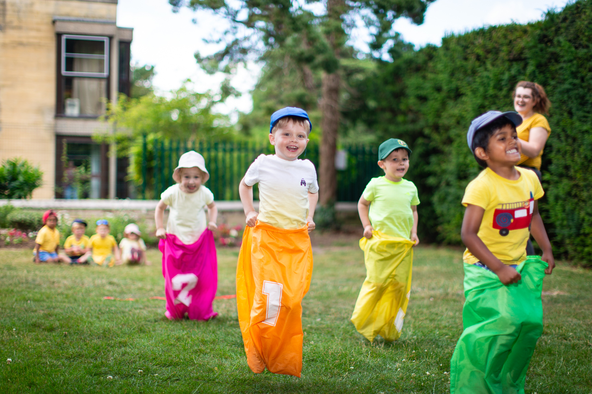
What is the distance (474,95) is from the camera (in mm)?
8617

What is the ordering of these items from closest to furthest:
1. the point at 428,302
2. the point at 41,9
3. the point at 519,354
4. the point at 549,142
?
1. the point at 519,354
2. the point at 428,302
3. the point at 549,142
4. the point at 41,9

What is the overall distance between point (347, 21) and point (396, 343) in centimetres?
993

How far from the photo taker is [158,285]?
20.8 feet

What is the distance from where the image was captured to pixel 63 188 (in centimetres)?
1149

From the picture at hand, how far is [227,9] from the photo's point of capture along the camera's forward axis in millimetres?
11398

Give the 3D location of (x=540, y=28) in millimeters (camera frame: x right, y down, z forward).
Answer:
(3910, -2709, 7242)

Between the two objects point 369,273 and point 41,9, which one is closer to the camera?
point 369,273

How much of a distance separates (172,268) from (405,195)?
239cm

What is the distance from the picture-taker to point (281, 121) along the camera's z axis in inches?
123

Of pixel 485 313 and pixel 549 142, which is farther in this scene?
pixel 549 142

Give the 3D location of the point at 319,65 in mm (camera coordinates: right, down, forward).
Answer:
(562, -3148, 10812)

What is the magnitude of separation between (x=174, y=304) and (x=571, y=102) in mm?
6347

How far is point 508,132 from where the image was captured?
2539 mm

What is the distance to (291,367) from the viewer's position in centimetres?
295

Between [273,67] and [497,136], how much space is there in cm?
1315

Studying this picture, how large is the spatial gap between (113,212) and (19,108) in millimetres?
2814

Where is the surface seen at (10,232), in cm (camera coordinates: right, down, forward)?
(-534, 67, 845)

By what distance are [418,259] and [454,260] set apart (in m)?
0.65

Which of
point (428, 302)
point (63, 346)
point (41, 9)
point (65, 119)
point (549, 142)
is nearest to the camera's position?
point (63, 346)

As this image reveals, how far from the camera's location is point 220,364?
335 centimetres

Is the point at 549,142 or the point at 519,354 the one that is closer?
the point at 519,354

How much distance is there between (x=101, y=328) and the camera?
4047mm
